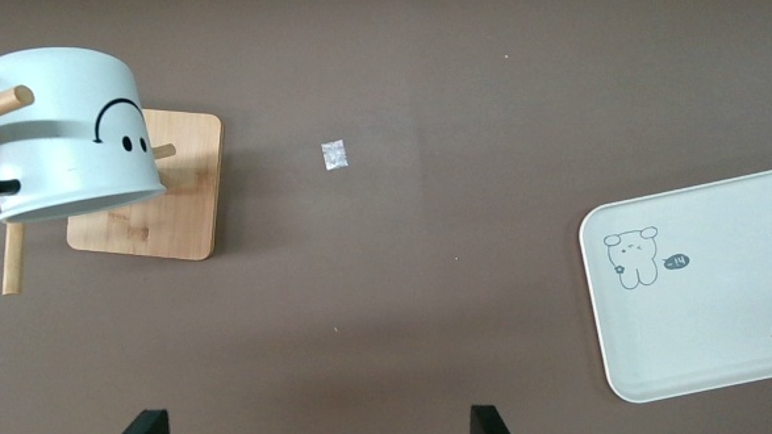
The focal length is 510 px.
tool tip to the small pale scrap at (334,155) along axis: 409 mm
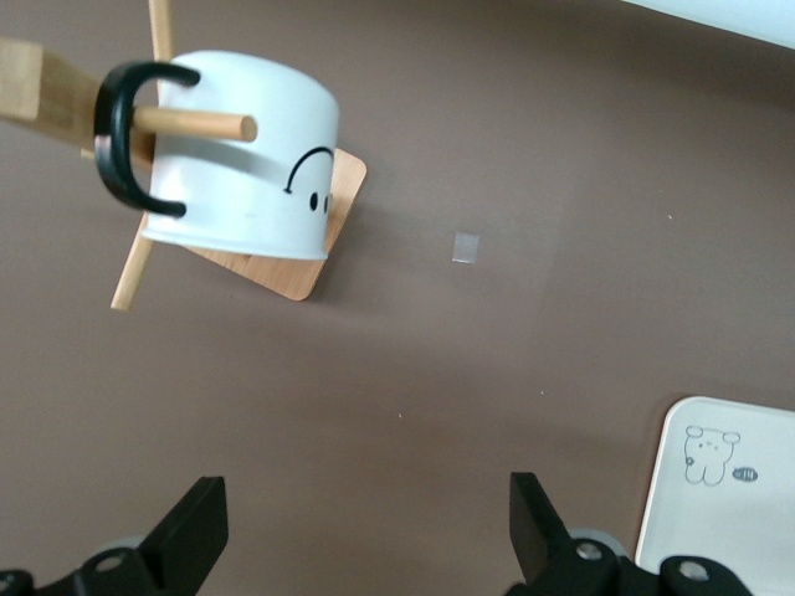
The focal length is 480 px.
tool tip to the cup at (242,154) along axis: 61 mm
